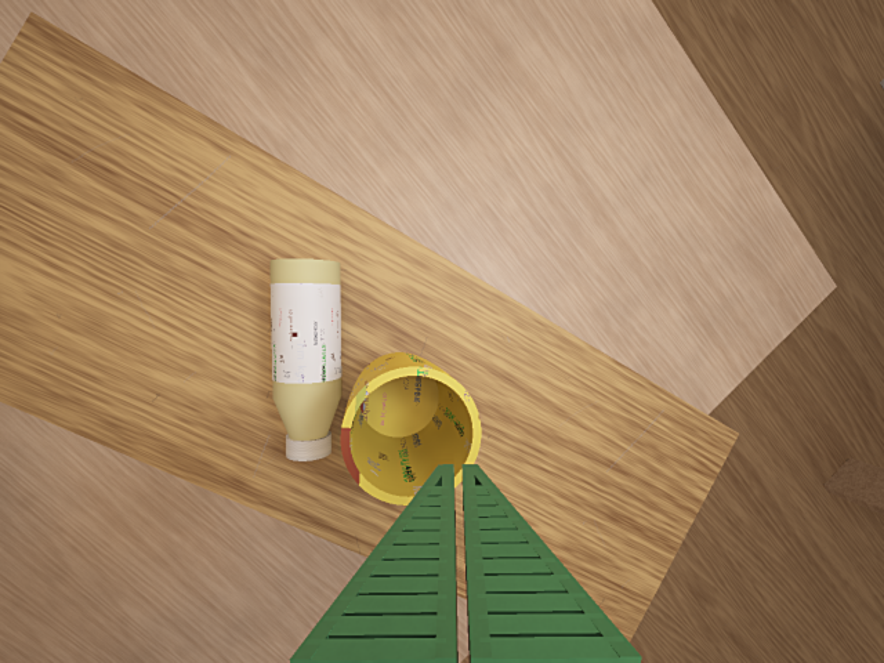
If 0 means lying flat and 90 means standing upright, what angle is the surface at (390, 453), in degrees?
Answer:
87 degrees
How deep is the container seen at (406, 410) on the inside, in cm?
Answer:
9.3cm
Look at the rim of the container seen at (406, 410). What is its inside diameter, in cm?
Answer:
6.6cm
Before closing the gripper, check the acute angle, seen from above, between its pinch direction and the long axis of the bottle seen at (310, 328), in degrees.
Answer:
88 degrees
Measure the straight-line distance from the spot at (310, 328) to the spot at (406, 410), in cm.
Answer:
10.0cm
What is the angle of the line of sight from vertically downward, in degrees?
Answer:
11 degrees
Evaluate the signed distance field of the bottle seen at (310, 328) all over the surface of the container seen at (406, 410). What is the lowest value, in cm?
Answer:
0.6cm
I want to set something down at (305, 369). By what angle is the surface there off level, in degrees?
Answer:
5 degrees
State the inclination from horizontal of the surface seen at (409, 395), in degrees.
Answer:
0 degrees
